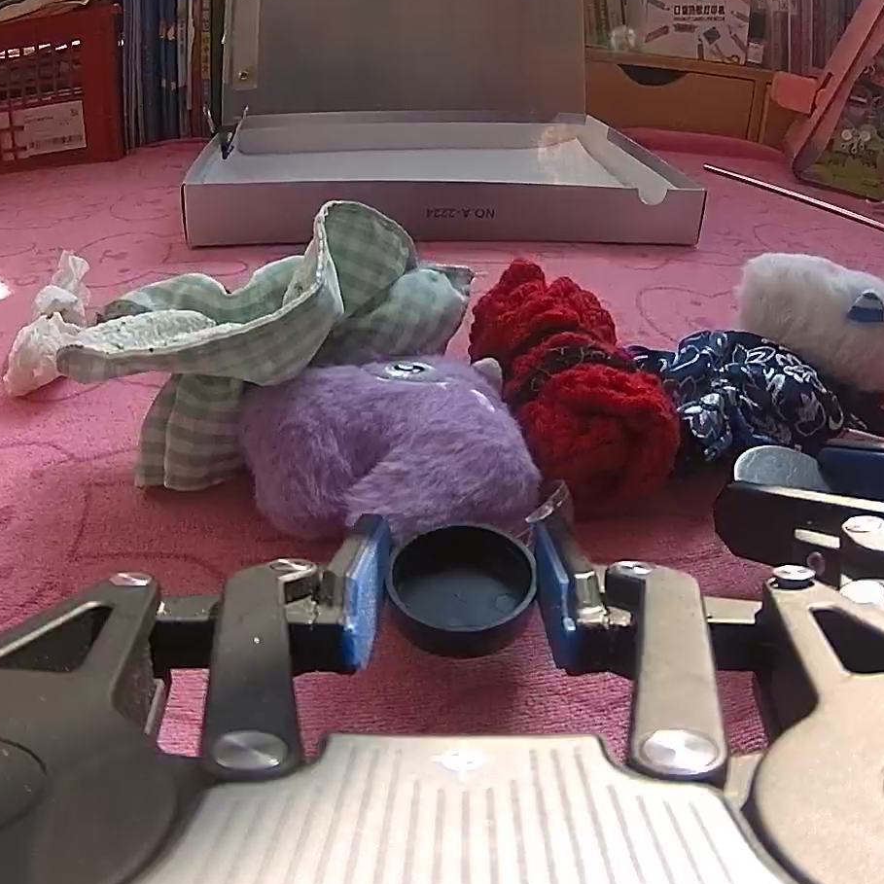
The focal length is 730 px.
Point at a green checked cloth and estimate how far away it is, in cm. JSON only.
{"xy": [388, 317], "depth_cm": 21.6}
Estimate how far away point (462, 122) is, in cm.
58.3
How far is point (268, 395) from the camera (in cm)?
18.9
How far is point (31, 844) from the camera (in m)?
0.041
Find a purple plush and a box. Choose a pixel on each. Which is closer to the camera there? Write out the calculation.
Purple plush: at (420, 443), depth: about 18.2 cm
Box: at (690, 14), depth: about 63.8 cm
Compare the depths: 18.2 < 63.8
Answer: purple plush
